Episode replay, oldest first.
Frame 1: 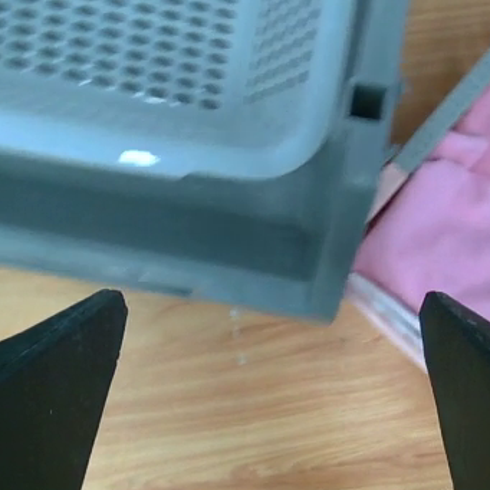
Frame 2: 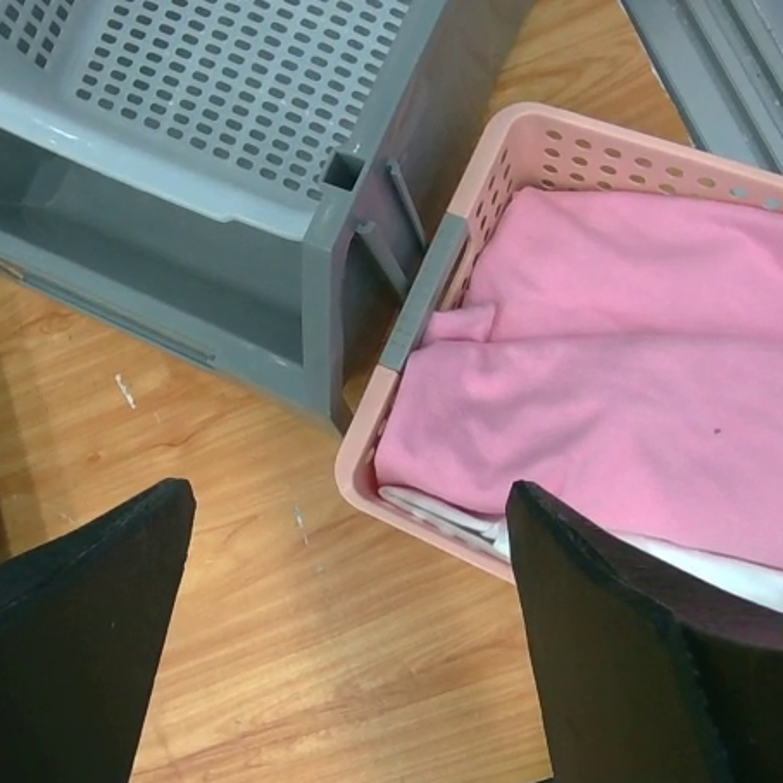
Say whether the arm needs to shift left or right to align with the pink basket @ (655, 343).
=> Right.
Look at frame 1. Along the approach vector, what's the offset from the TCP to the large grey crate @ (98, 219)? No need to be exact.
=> That'd be 13 centimetres.
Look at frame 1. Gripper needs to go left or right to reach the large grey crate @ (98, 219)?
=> Hmm, left.
